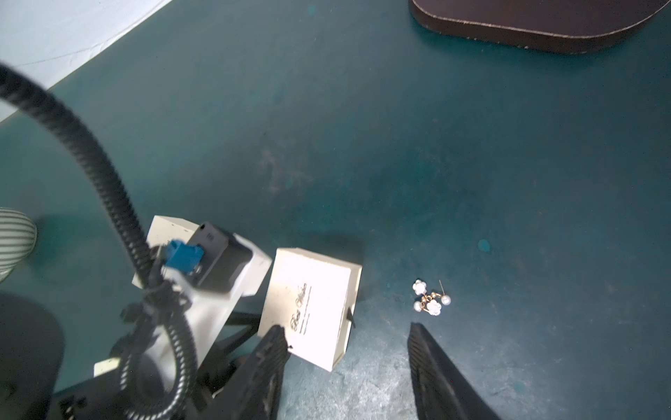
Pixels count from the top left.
Answer this for the image: the dark green mat near (472, 145) closer to the camera than point (312, 118)? Return JSON. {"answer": true}
Length of the straight line joining the dark green mat near (472, 145) and point (591, 122)? (Unit: cm) Return JSON. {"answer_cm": 9.1}
how far is it point (170, 165) to point (312, 118)
(Unit: cm) Return JSON. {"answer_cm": 22.9}
Give me the range from the camera to point (563, 367). (Unit: cm) Return JSON. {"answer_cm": 17.7}
